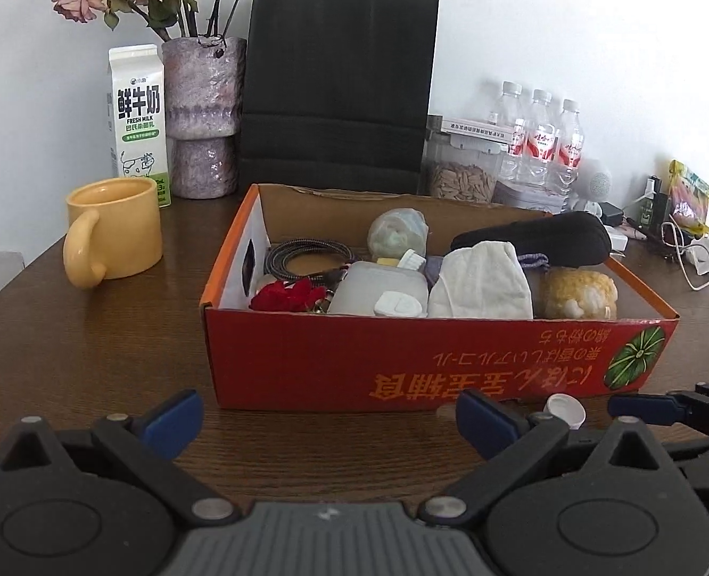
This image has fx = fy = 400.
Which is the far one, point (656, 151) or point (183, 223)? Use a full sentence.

Looking at point (656, 151) and point (183, 223), the one further back is point (656, 151).

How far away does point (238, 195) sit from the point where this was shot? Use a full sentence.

The range from the camera to point (238, 195) is 53.9 cm.

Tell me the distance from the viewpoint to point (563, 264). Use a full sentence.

Point (563, 264) appears at a camera distance of 27.9 cm.

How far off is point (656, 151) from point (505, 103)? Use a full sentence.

A string stretched from point (505, 103) to point (656, 151) would measure 41.1 cm.

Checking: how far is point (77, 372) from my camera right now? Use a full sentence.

The depth of point (77, 372) is 21.4 cm.

